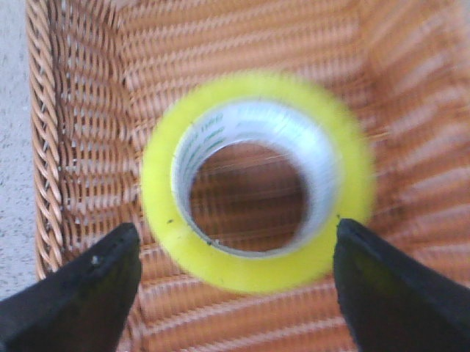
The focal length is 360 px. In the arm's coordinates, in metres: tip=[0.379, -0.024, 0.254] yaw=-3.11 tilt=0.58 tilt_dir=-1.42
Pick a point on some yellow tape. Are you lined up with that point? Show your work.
Yellow tape: at (253, 180)
Where the gripper would land: (240, 256)
Gap right in the picture ≈ 0.006 m
Gap up in the picture ≈ 0.049 m
Picture right, in the arm's axes = (cos(yaw), sin(yaw)) = (cos(-3.11), sin(-3.11)) = (-1.000, -0.032)
Picture up, in the arm's axes = (-sin(yaw), cos(yaw)) = (0.032, -1.000)
Move = gap right × picture right + gap up × picture up = 0.006 × (-1.000, -0.032) + 0.049 × (0.032, -1.000) = (-0.004, -0.049) m
Target = tip + move = (0.379, -0.024) + (-0.004, -0.049) = (0.375, -0.073) m
Length of the move = √((-0.004)² + (-0.049)²) = 0.049 m
Lined up (within 0.02 m)? 0.049 ≥ 0.02, so no
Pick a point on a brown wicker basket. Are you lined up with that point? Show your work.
Brown wicker basket: at (81, 133)
Where the gripper would land: (240, 256)
Gap right in the picture ≈ -0.100 m
Gap up in the picture ≈ 0.070 m
Picture right, in the arm's axes = (cos(yaw), sin(yaw)) = (cos(-3.11), sin(-3.11)) = (-1.000, -0.032)
Picture up, in the arm's axes = (-sin(yaw), cos(yaw)) = (0.032, -1.000)
Move = gap right × picture right + gap up × picture up = -0.100 × (-1.000, -0.032) + 0.070 × (0.032, -1.000) = (0.102, -0.067) m
Target = tip + move = (0.379, -0.024) + (0.102, -0.067) = (0.481, -0.091) m
Length of the move = √(0.102² + (-0.067)²) = 0.122 m
Lined up (within 0.02 m)? 0.122 ≥ 0.02, so no
